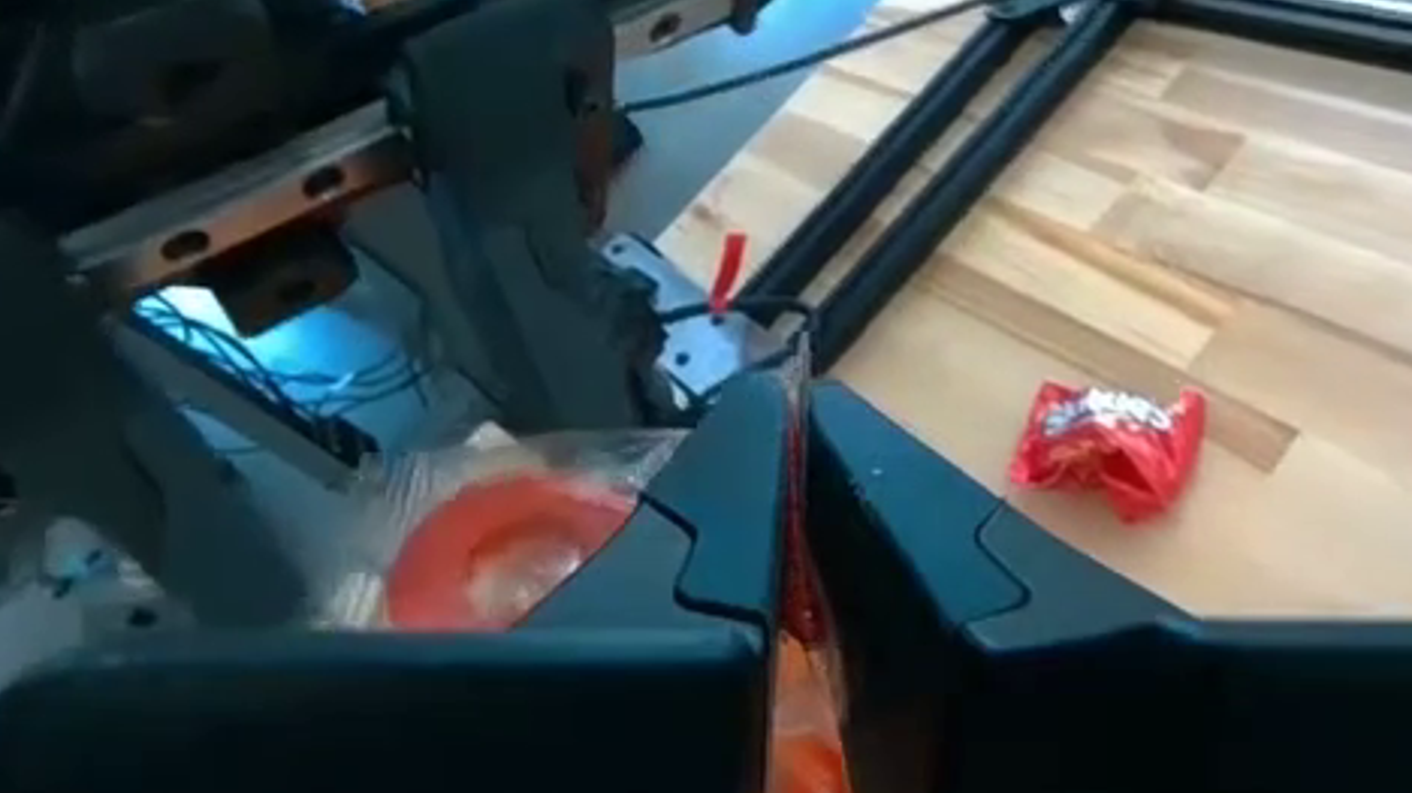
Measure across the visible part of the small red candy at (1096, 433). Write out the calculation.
True size ~ 6.7 cm
Edges: (1032, 412), (1192, 466)
Apparent size = sqrt((1192 - 1032)**2 + (466 - 412)**2) = 169 px
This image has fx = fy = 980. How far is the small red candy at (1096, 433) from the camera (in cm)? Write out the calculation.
Distance = focal length * true size / apparent size = 980 * 6.7 / 169 = 38.9 cm
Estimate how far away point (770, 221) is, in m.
0.62
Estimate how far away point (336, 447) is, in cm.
157.5
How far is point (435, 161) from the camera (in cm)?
12.4
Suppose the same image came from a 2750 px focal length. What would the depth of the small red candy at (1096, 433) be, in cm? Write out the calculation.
Distance = focal length * true size / apparent size = 2750 * 6.7 / 169 = 109.0 cm
